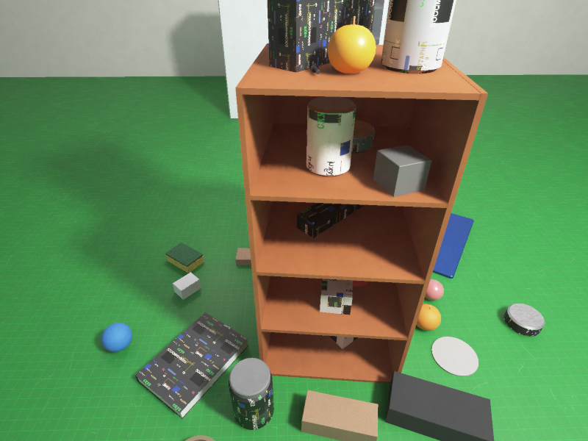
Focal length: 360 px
The box @ (x=339, y=417) sits 70.0 cm from the camera.
Measured from the camera, point (x=456, y=434) is 68.0 cm away.
The camera sees the book @ (x=192, y=364) at a depth of 81.7 cm.
The extra depth of the ball @ (x=434, y=290) over point (x=399, y=239) is 26.1 cm.
